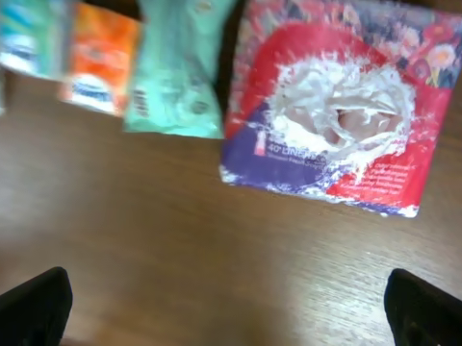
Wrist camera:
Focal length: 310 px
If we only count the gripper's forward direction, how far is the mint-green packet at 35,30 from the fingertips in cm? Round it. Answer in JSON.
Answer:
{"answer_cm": 18}
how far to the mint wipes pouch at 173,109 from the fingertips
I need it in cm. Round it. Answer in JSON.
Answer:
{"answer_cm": 15}
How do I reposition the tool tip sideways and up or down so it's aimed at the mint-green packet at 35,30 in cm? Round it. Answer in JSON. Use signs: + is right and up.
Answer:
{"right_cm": -14, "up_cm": 7}
